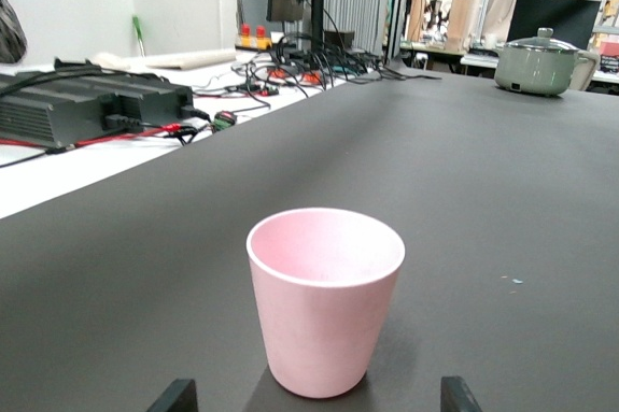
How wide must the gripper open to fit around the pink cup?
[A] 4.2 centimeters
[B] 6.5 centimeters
[B]
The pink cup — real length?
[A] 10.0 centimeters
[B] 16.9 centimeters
[A]
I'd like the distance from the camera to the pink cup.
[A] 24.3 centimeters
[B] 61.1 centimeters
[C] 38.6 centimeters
[A]
